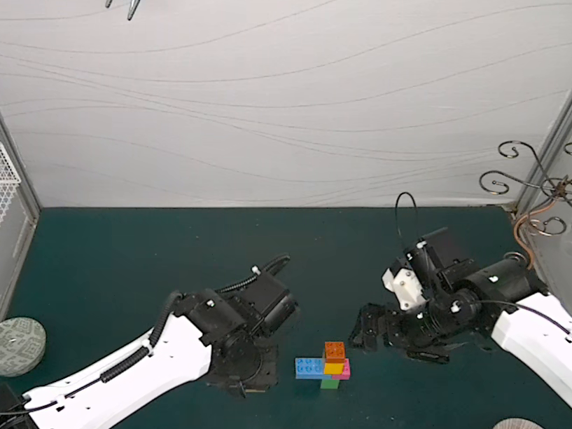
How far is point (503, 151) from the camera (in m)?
0.885
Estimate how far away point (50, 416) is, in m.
0.448
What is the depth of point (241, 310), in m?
0.627
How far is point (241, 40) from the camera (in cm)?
94.4
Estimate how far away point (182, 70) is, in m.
0.989
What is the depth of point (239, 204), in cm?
126.8
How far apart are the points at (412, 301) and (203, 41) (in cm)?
60.7
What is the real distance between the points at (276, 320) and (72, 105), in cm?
69.0
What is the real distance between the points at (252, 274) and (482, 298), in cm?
27.0
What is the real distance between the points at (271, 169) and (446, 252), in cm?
64.0
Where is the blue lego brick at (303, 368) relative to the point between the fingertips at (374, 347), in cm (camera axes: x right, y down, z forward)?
-10.2, 5.7, 11.1
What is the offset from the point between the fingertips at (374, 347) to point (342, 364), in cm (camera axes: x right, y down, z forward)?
-3.9, 4.2, 7.5
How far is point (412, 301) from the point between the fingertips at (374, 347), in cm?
11.1
